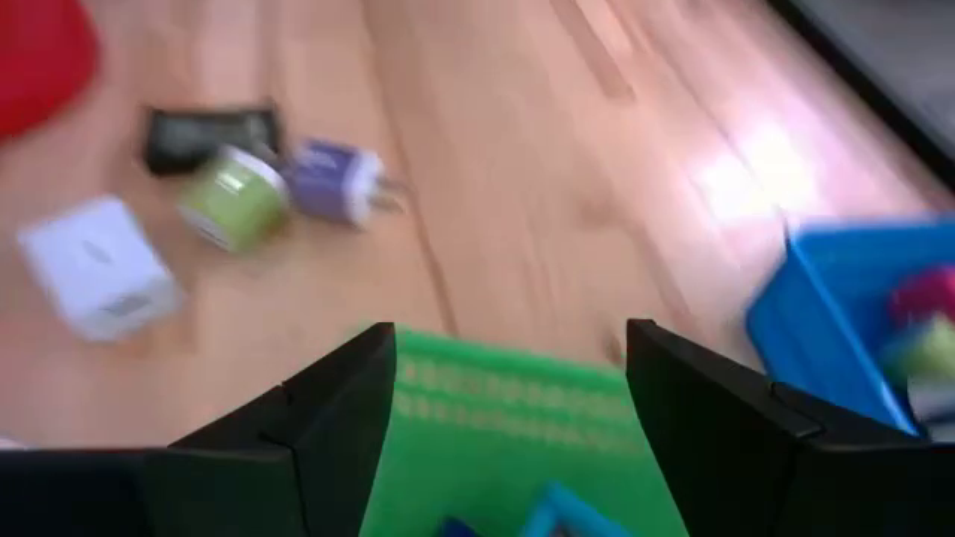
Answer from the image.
Question: Determine how far the end effector tips are from the green tray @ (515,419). Report lengths in millimetres. Leave out the unit.
Answer: 78

